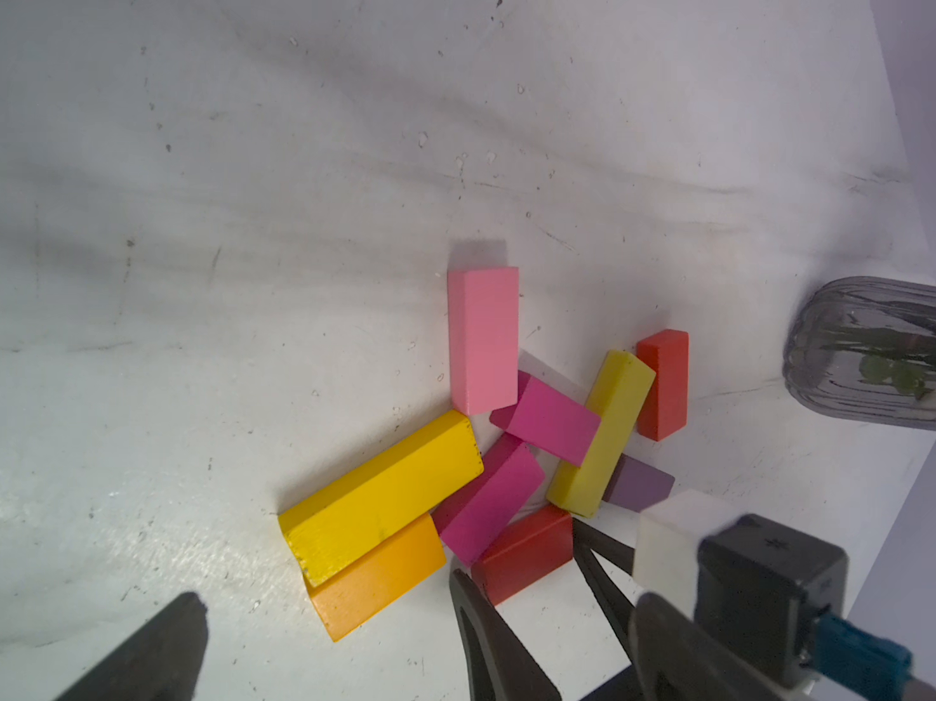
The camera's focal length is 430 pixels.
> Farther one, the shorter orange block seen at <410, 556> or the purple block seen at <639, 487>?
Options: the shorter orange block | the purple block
the purple block
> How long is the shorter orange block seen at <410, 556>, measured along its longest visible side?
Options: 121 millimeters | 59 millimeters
59 millimeters
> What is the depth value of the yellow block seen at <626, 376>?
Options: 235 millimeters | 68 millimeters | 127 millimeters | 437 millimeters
235 millimeters
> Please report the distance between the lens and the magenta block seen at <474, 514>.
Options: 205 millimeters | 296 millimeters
205 millimeters
